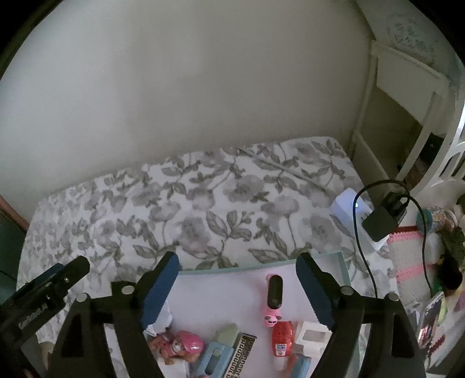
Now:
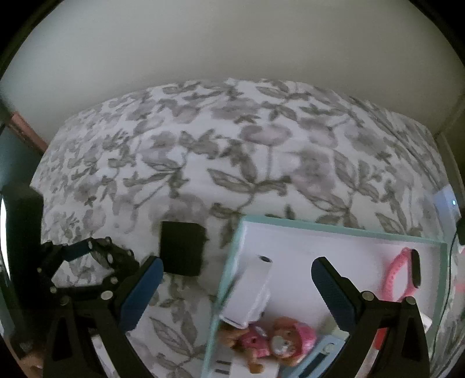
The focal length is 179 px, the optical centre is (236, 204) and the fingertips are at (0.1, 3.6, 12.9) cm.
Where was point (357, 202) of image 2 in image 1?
[229, 246]
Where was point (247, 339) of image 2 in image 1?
[161, 343]
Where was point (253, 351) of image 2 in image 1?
[165, 351]
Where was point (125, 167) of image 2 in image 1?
[89, 249]
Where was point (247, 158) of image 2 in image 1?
[151, 234]
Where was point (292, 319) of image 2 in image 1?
[185, 331]
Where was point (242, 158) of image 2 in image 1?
[149, 235]
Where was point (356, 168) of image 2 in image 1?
[224, 220]
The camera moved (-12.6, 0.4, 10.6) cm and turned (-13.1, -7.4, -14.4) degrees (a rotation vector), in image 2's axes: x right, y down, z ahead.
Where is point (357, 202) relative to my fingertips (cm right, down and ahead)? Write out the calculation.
Match in image 1: (229, 246)
Lens distortion: too large to triangulate
Depth ≈ 17.6 cm
Right of the camera ≈ 14.4 cm
Down from the camera ≈ -0.2 cm
Offset = (right, down, depth) - fingertips = (14.4, -0.2, 17.6) - (0.1, 3.6, 12.9) = (14.3, -3.8, 4.7) cm
If I closed now, would that point be between the fingertips? no
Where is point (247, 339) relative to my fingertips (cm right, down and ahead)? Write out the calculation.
Match in image 1: (161, 343)
Lens distortion: too large to triangulate
Depth ≈ 11.9 cm
Right of the camera ≈ 1.0 cm
Down from the camera ≈ 11.3 cm
Offset = (right, down, depth) - fingertips = (1.0, 11.3, 11.9) - (0.1, 3.6, 12.9) = (0.9, 7.7, -1.0) cm
If I closed now, would that point be between the fingertips? no
